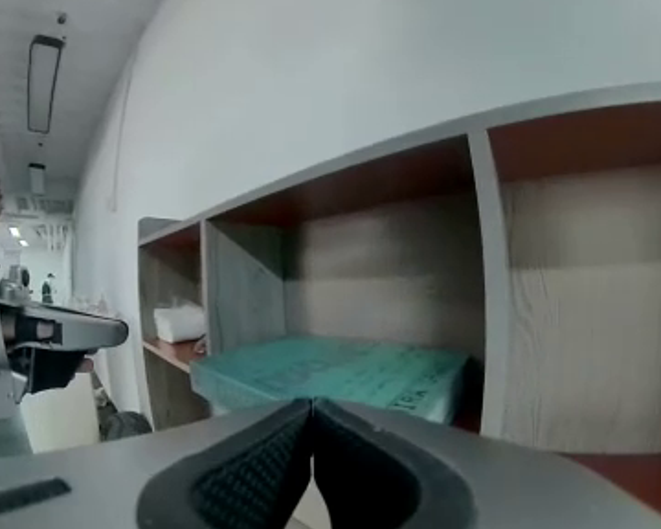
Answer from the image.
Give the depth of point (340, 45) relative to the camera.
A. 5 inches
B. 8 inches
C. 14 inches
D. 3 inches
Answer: C
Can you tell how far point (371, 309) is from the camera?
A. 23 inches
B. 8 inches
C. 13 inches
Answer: C
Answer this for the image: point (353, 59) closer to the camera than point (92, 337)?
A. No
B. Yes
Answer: A
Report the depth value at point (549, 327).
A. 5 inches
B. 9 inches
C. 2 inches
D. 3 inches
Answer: B
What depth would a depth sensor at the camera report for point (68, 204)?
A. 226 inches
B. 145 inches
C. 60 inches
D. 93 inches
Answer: B
